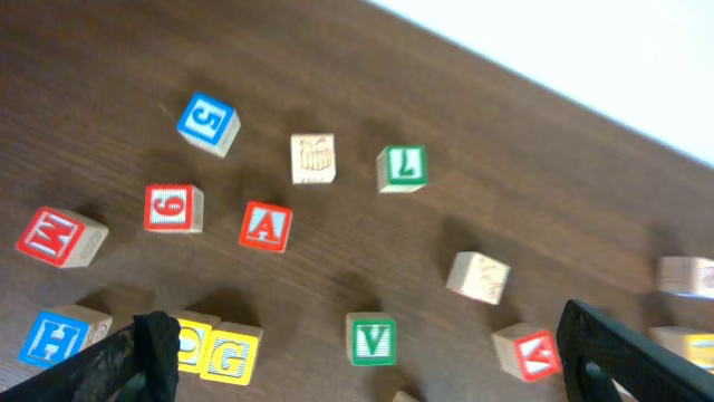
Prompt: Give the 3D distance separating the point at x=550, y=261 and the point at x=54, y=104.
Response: 43.0 centimetres

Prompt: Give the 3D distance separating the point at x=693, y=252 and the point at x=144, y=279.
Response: 49.1 centimetres

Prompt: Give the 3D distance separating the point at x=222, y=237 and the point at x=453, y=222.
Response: 19.1 centimetres

